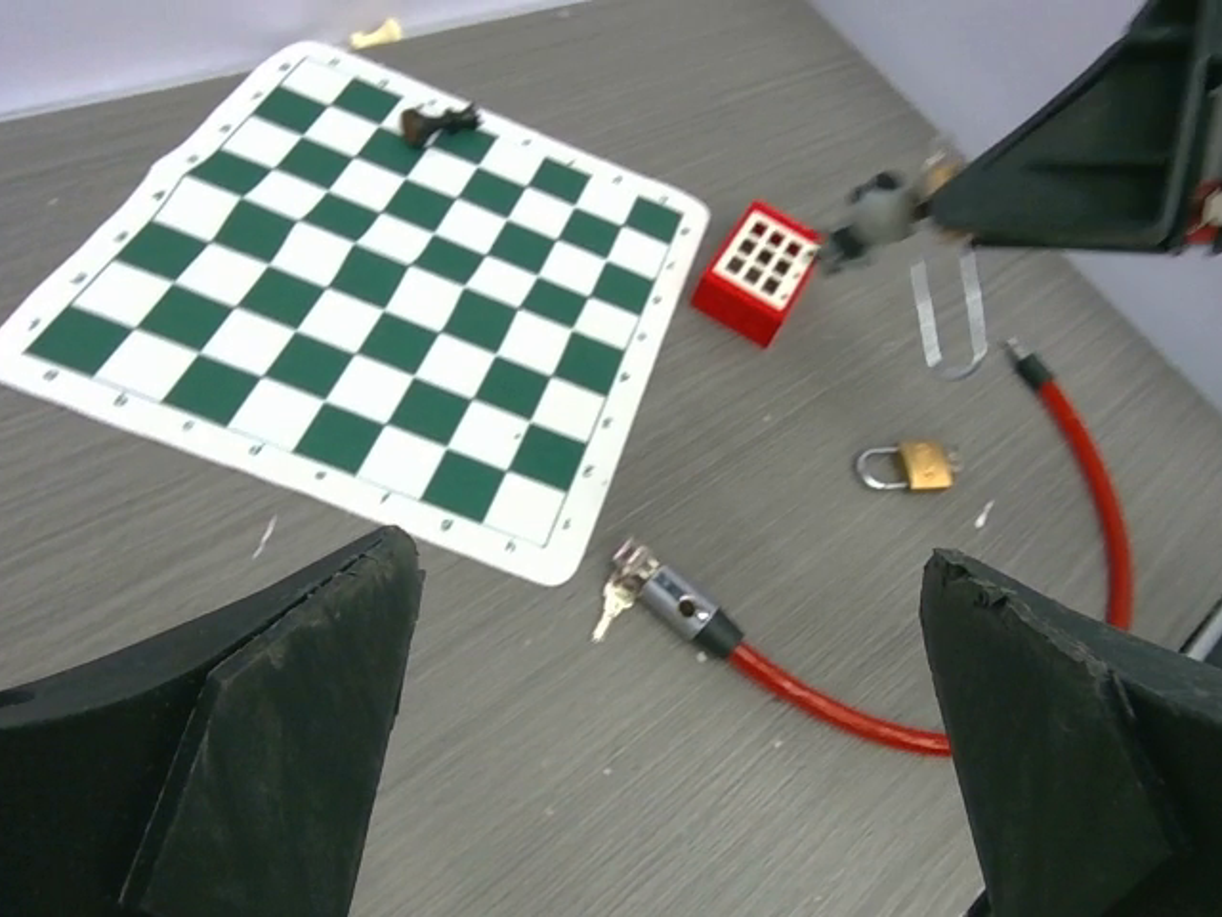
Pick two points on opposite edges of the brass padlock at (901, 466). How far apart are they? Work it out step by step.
True size ≈ 7.3 cm
Edges: (856, 466), (959, 466)
Size in the image = 959 - 856 = 103 px
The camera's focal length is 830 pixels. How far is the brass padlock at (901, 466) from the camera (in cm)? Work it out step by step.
Depth = focal length · true size / size in the image = 830 · 7.3 / 103 = 58.8 cm
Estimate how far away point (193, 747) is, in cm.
8.0
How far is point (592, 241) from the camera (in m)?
0.59
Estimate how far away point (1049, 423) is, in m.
0.63
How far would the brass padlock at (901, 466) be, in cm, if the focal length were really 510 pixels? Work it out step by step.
Depth = focal length · true size / size in the image = 510 · 7.3 / 103 = 36.1 cm
